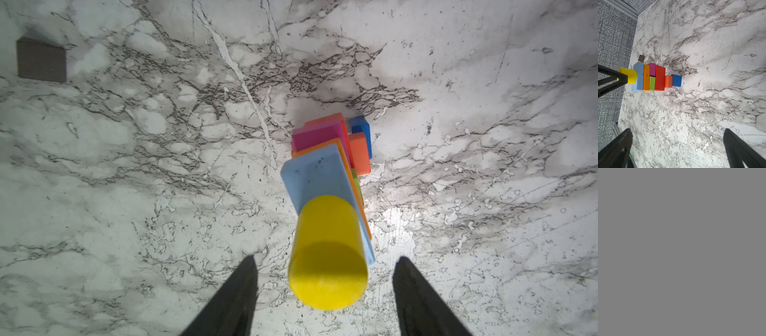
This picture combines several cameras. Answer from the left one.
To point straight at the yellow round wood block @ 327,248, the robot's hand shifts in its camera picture up.
